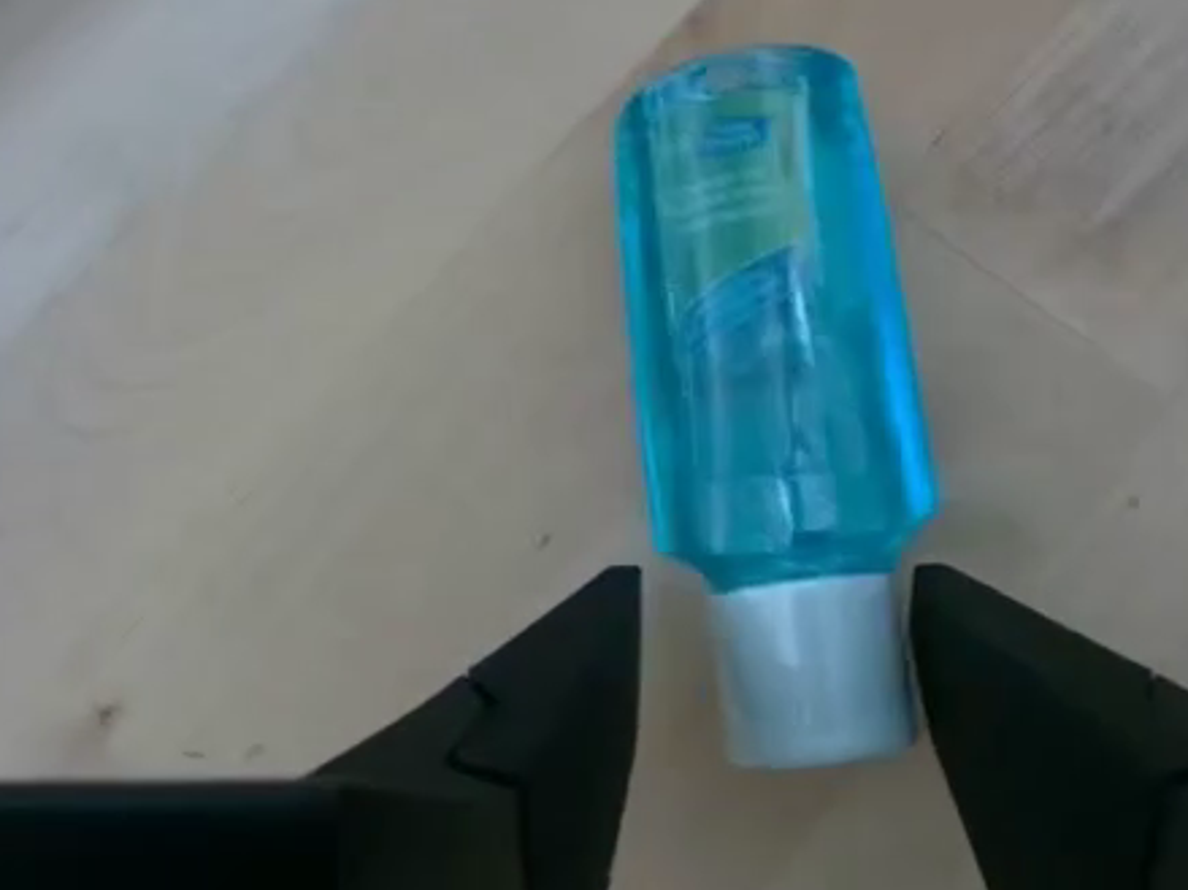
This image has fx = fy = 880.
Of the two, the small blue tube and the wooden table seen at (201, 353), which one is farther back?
wooden table
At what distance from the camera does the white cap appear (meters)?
0.094
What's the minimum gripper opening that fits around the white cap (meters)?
0.021
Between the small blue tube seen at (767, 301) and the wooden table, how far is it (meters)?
0.091
